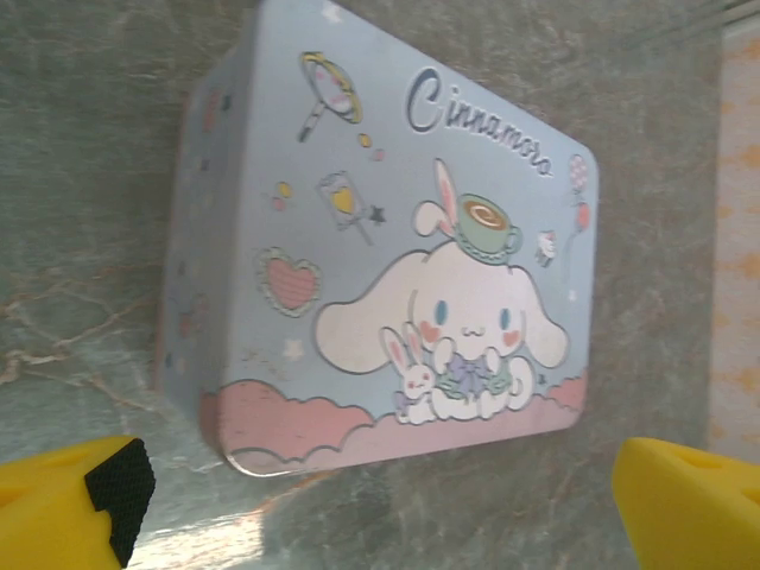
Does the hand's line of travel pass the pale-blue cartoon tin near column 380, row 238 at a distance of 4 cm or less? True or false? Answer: true
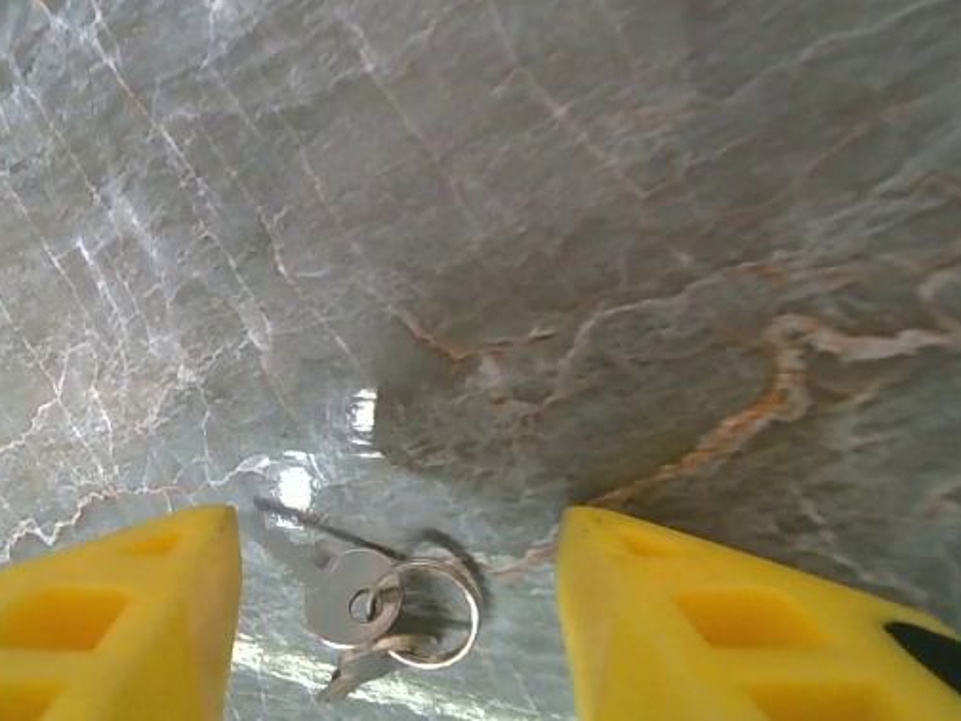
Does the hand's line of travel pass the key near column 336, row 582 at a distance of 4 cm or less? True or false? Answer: true
